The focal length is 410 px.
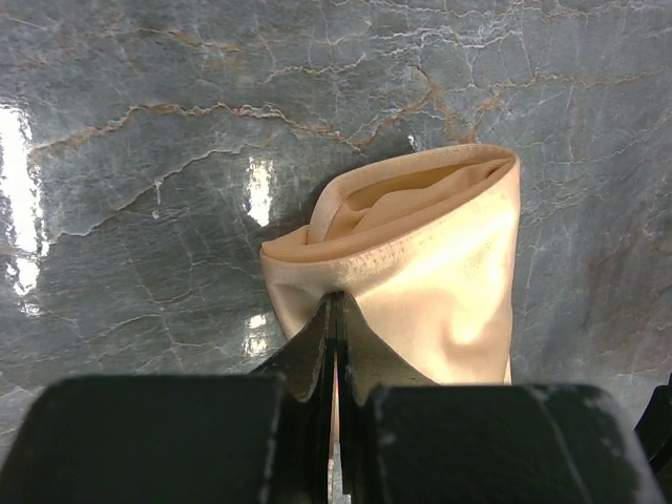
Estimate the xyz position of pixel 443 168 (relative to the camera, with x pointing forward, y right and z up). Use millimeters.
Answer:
(145, 36, 30)

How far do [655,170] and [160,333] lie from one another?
0.893 ft

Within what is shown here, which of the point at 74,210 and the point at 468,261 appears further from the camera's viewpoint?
the point at 468,261

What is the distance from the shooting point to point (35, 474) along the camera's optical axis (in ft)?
0.099

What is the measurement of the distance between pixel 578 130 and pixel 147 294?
7.84 inches

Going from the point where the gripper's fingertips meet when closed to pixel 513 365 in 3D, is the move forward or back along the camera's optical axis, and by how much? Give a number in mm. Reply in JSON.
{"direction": "forward", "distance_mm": 85}

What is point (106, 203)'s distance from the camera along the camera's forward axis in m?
0.115

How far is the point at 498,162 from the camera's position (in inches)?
5.40

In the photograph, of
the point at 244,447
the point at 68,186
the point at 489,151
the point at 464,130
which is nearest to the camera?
the point at 244,447

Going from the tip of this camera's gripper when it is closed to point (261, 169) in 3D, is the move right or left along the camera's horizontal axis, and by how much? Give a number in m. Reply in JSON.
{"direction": "left", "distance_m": 0.024}

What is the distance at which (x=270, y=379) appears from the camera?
0.036m

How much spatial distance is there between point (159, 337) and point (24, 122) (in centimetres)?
7.2

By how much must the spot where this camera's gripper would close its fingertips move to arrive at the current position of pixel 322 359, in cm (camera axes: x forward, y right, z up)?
(-5.9, -0.3, -0.5)

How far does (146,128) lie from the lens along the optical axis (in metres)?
0.114

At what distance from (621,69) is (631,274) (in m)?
0.133

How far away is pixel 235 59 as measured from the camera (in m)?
0.118

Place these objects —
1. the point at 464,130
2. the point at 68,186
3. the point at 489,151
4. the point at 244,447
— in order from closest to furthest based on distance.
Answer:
1. the point at 244,447
2. the point at 68,186
3. the point at 489,151
4. the point at 464,130

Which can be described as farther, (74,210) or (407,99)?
(407,99)

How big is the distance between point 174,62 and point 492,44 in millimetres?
117

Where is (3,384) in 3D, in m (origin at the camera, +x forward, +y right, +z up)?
(0.119, -0.099, -0.038)

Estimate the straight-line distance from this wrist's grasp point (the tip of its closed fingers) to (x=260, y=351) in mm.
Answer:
34

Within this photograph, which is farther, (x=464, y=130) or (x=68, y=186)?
(x=464, y=130)

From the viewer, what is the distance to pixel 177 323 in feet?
0.448

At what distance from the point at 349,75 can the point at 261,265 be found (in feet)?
0.229

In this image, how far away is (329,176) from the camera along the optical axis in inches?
5.66

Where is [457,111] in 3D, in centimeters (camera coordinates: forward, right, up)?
(15.9, 4.5, 5.5)

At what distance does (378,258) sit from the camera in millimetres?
130
